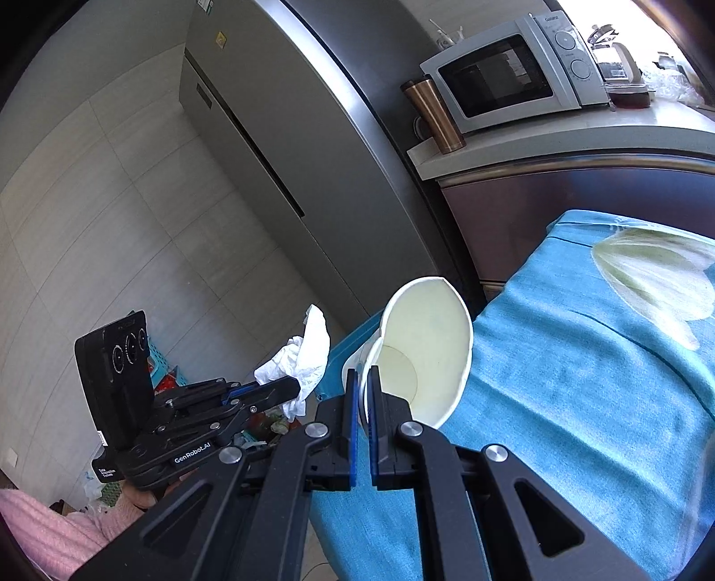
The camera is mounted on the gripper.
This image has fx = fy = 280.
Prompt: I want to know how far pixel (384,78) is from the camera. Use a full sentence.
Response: Seen from the camera, pixel (384,78) lies at a depth of 52.9 centimeters.

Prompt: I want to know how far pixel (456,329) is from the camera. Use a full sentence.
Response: Seen from the camera, pixel (456,329) lies at a depth of 15.3 centimeters.

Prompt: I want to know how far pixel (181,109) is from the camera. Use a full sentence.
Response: Seen from the camera, pixel (181,109) lies at a depth of 93.8 centimeters.

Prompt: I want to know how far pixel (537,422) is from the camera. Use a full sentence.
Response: Seen from the camera, pixel (537,422) lies at a depth of 14.2 centimeters.

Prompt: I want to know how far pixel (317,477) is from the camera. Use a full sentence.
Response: Seen from the camera, pixel (317,477) lies at a depth of 6.6 centimeters.

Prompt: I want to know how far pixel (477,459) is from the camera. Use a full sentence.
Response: Seen from the camera, pixel (477,459) lies at a depth of 6.8 centimeters.

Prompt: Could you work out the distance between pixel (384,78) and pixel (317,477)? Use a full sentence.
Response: distance from pixel (384,78) to pixel (317,477) is roughly 80.4 centimeters

